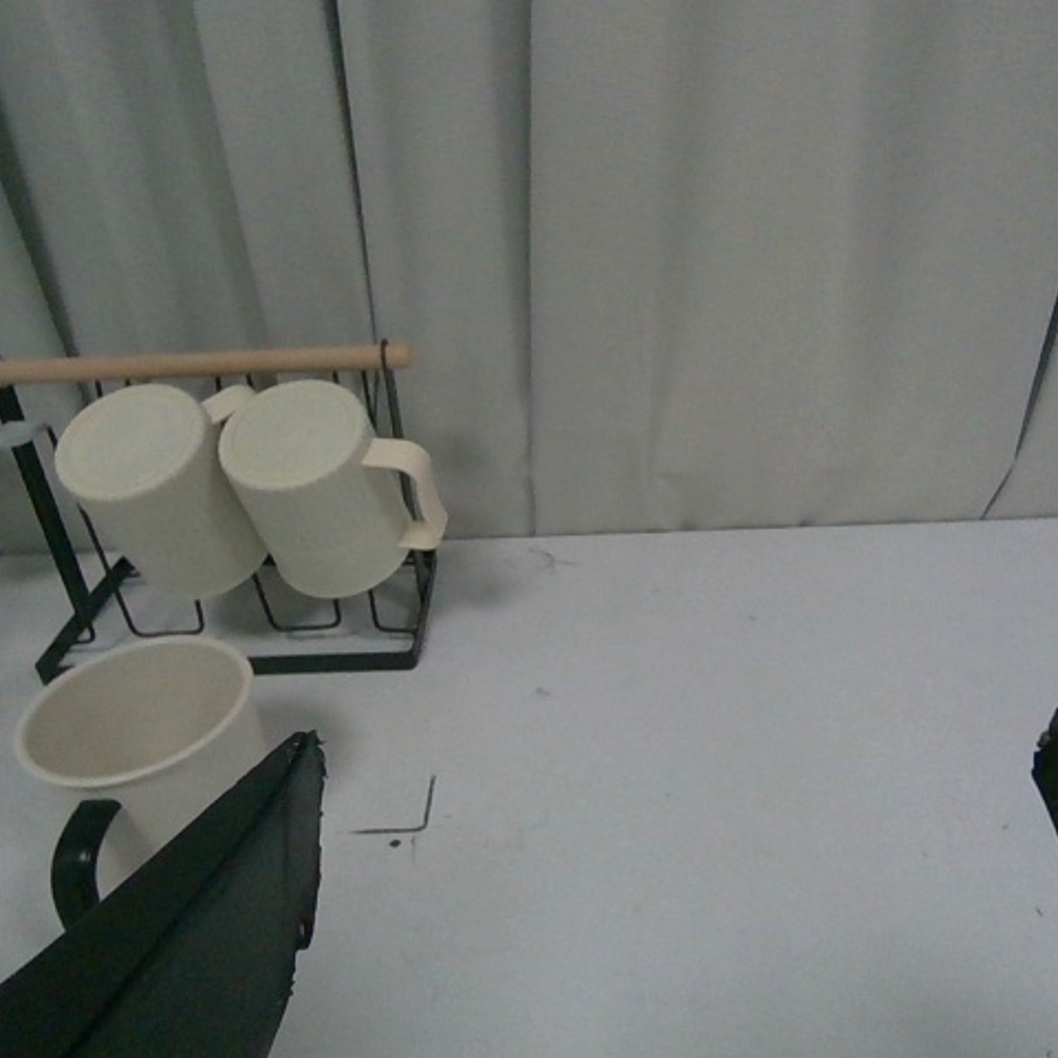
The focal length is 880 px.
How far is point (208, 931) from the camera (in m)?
0.073
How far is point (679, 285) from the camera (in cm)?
52.5
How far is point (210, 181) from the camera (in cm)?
49.3
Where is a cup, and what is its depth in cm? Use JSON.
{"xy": [305, 463], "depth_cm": 42.0}
